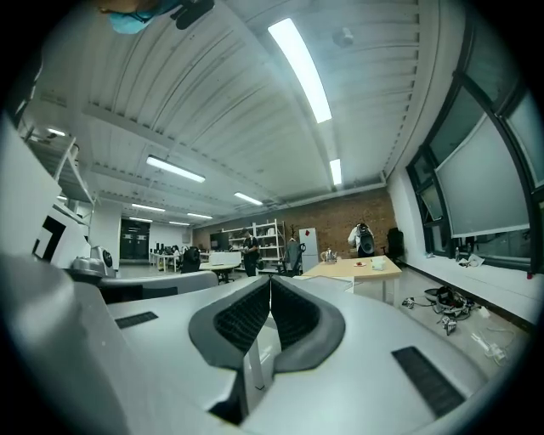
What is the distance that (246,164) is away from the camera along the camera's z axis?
2.677 metres

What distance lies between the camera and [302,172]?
3.153 meters

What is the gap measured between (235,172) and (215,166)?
571mm

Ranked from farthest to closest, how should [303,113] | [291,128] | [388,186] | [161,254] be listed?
[161,254] > [388,186] > [291,128] > [303,113]

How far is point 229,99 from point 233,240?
5.022 meters

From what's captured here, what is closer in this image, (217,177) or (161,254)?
(217,177)

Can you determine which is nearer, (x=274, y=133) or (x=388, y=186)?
(x=274, y=133)

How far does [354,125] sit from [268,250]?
15.252 feet

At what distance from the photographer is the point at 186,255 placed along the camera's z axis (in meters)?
1.575

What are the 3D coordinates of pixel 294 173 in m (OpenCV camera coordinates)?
(0.602, -1.034, 3.201)

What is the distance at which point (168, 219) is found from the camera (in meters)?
5.225

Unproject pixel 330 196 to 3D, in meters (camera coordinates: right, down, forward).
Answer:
(1.917, -0.557, 3.939)

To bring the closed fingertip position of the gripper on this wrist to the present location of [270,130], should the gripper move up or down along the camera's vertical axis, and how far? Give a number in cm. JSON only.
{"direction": "up", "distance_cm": 137.3}

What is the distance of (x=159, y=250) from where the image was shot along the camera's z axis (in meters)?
4.699

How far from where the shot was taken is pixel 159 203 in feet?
13.804

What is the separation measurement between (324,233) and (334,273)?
120.57 inches

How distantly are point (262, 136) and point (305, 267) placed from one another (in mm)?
3585

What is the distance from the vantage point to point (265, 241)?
16.343 feet

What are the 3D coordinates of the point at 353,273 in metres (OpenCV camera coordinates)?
(0.808, 0.594, 1.075)

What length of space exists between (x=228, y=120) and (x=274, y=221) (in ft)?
13.084

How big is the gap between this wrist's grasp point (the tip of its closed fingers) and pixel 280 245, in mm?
4556

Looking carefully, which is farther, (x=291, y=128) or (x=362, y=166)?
(x=362, y=166)

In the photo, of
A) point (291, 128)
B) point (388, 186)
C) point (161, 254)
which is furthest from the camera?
point (161, 254)

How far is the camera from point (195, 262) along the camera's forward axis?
1478 millimetres

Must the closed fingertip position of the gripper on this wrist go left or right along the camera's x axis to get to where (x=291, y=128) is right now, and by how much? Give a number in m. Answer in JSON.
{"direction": "right", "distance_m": 0.336}

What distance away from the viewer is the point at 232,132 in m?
1.799

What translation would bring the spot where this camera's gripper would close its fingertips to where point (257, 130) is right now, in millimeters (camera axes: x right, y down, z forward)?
(-212, -1361, 1696)
